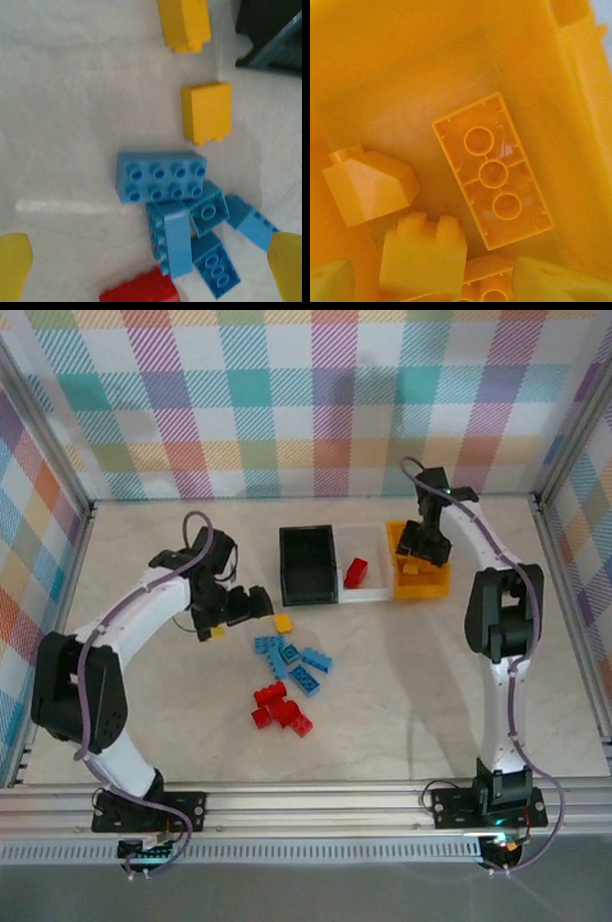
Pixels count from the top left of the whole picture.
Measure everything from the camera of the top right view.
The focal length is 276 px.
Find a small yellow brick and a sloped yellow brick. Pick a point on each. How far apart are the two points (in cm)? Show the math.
Small yellow brick: pixel (420, 260), depth ≈ 11.6 cm
Sloped yellow brick: pixel (368, 185), depth ≈ 11.3 cm
Gap in the image plane ≈ 3.8 cm
Depth gap = 11.6 - 11.3 = 0.3 cm
Distance = sqrt(gap in the image plane^2 + depth gap^2) = sqrt(3.8^2 + 0.3^2) = 3.8 cm
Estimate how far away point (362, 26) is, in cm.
8.8
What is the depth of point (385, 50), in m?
0.112
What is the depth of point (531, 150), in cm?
12.7
